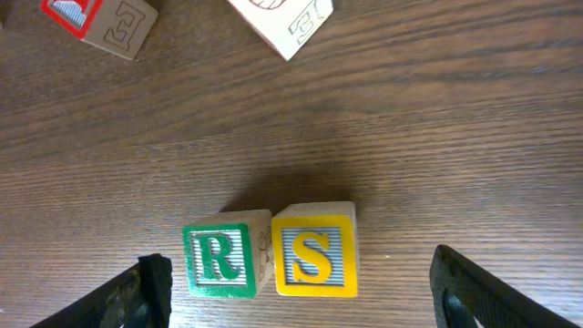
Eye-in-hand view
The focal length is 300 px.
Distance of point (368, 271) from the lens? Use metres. 0.135
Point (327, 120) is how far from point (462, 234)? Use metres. 0.077
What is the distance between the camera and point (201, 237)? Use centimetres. 12.0
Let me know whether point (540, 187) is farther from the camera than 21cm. no
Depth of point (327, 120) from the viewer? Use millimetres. 138
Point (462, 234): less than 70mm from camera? no
